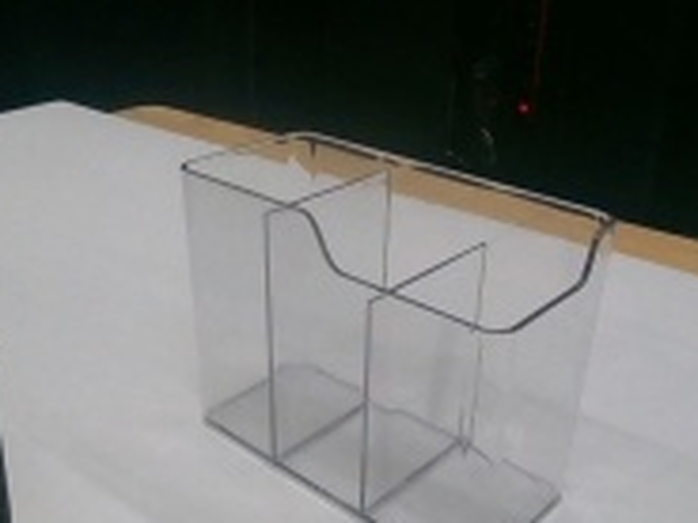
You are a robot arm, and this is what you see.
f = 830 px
[INFO] depth reading for the spot at (646, 153): 178.0 cm
[INFO] distance from camera to the spot at (354, 244): 28.6 cm
[INFO] measured distance the spot at (646, 153) to the spot at (58, 202): 150.6 cm
[INFO] Distance (the spot at (43, 142), the spot at (354, 244)): 44.3 cm
[INFO] depth reading for the spot at (43, 142): 64.7 cm
[INFO] the spot at (559, 51) camera range: 205.2 cm
[INFO] est. distance the spot at (559, 51) to the spot at (58, 403): 192.3 cm
